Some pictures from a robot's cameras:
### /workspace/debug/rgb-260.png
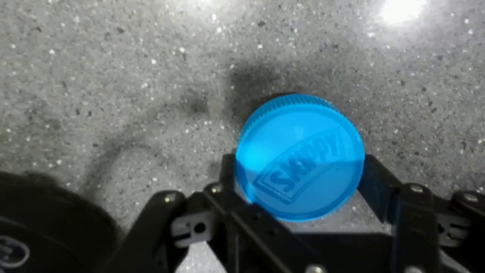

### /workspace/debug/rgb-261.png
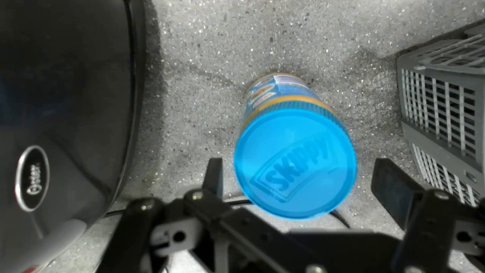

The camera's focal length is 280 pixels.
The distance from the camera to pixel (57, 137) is 0.167 m.
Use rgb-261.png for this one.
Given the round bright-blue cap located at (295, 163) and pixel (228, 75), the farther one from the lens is pixel (228, 75).
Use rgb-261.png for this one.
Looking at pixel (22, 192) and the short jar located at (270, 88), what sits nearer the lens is pixel (22, 192).
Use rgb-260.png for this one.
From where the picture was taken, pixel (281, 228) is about 0.089 m away.
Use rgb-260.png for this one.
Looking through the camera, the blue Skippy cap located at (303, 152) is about 0.147 m away.
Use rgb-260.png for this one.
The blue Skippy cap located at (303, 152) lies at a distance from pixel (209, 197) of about 0.058 m.
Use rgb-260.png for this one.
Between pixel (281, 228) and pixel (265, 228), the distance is 0.005 m.
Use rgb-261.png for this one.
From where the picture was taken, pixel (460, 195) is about 0.231 m away.
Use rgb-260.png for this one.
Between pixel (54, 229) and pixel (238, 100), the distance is 0.133 m.
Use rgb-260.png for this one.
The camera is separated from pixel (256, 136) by 0.144 m.
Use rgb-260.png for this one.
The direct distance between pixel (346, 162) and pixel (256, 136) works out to 0.050 m.
